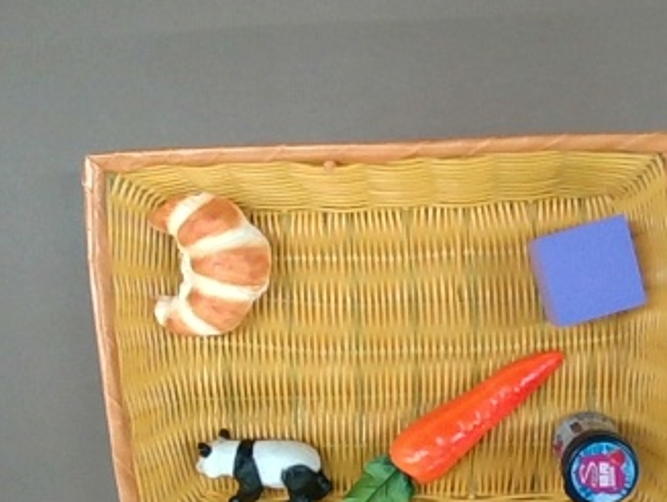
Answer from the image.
[request] How far into the scene is the spot at pixel (555, 129), counting from the camera? No need to be exact.
[reply] ~0.57 metres
[request] The spot at pixel (115, 396) — depth? No need to be exact.
[reply] ~0.55 metres
[request] What is the depth value of the spot at pixel (533, 74)? No need to be exact.
[reply] ~0.57 metres
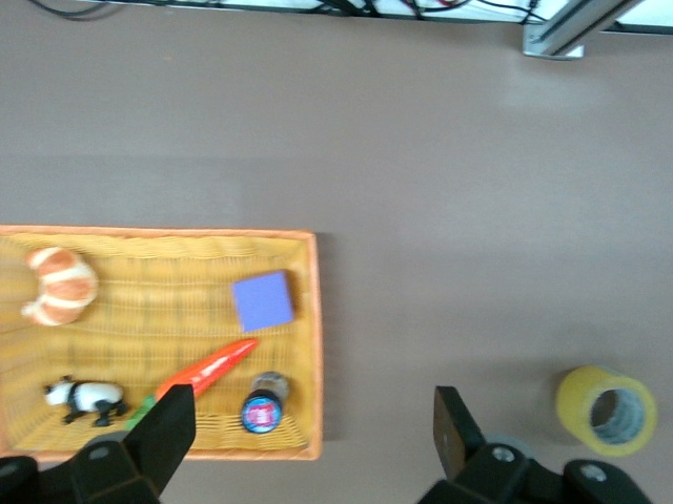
[request] How far into the scene is the spot at pixel (108, 197), counting from the camera? No need to be exact.
[reply] ~0.53 metres
[request] The spot at pixel (492, 84) — depth? No need to be exact.
[reply] ~0.56 metres
[request] What is the depth value of the spot at pixel (68, 375)? No need to be exact.
[reply] ~0.54 metres
